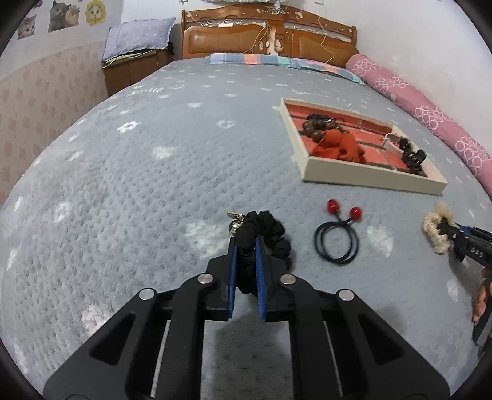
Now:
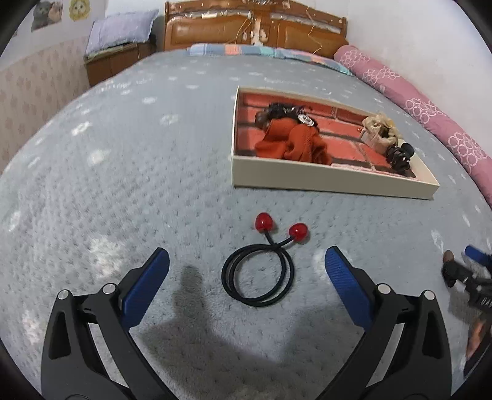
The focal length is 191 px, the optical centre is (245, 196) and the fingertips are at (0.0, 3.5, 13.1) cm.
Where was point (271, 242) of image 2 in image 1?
[339, 220]
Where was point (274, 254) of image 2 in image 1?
[343, 229]
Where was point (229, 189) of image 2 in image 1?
[301, 183]
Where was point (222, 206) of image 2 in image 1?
[300, 195]
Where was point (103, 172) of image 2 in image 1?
[176, 166]
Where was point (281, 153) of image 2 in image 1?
[337, 156]
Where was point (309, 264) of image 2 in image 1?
[365, 236]
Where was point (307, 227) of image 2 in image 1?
[361, 210]
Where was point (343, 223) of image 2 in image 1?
[382, 209]
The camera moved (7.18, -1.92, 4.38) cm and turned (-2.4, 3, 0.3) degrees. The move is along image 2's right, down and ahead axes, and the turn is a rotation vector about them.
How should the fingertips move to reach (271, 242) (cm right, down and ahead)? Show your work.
In image 1: (339, 220)
Lens distortion: too large to triangulate
Depth ~ 14.6 cm
Right of the camera ~ 2.0 cm
Down from the camera ~ 3.7 cm
Offset = (right, down, depth) - fingertips = (2.0, 3.7, 14.6) - (0.0, 3.5, 13.1) = (2.0, 0.2, 1.5) cm
Between the fingers? maybe
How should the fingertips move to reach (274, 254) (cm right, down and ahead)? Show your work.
In image 1: (343, 229)
Lens distortion: too large to triangulate
Depth ~ 14.3 cm
Right of the camera ~ 2.3 cm
Down from the camera ~ 4.6 cm
Offset = (right, down, depth) - fingertips = (2.3, 4.6, 14.3) - (0.0, 3.5, 13.1) = (2.3, 1.1, 1.2) cm
Between the fingers? maybe
